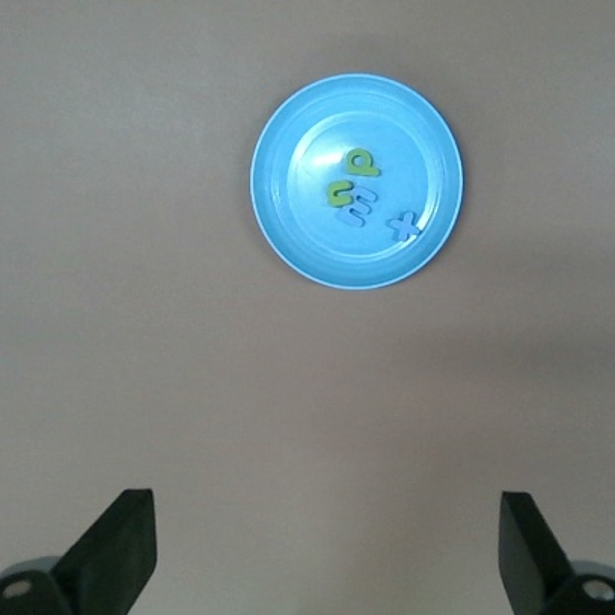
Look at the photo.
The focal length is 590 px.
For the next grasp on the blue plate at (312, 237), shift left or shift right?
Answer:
left
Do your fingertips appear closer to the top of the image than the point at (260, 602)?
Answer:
yes
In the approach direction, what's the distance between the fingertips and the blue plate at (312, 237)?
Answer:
roughly 42.3 centimeters
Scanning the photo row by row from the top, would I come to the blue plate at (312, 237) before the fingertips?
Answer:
yes
